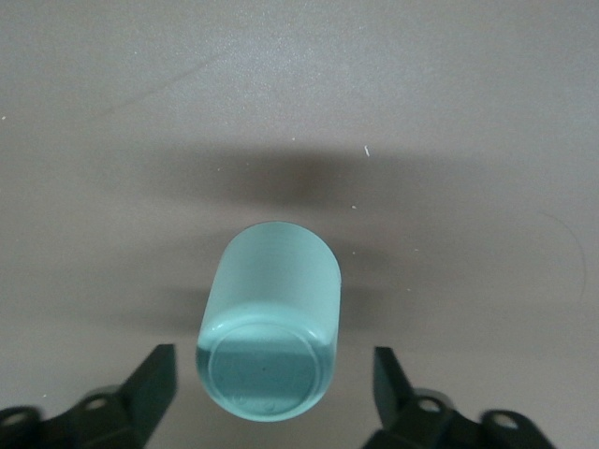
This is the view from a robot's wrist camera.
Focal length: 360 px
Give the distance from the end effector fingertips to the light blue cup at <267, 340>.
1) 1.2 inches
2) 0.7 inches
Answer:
1
